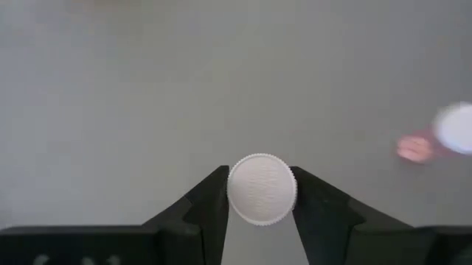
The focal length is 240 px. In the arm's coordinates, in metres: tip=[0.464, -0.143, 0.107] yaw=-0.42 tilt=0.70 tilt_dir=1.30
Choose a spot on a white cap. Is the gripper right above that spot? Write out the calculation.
White cap: pixel (262, 188)
Where the gripper would land: (260, 176)
Gap right in the image ≈ 0.001 m
Gap up in the image ≈ -0.008 m
Image right, in the arm's axes = (cos(yaw), sin(yaw)) = (cos(-0.42), sin(-0.42)) = (0.913, -0.408)
Image up, in the arm's axes = (-sin(yaw), cos(yaw)) = (0.408, 0.913)
Move = gap right * image right + gap up * image up = 0.001 * (0.913, -0.408) + (-0.008) * (0.408, 0.913) = (-0.002, -0.008) m
New position = tip + move = (0.464, -0.143) + (-0.002, -0.008) = (0.462, -0.151) m
Distance to move = sqrt((-0.002)^2 + (-0.008)^2) = 0.008 m
Lined up (within 0.02 m)? 0.008 < 0.02, so yes
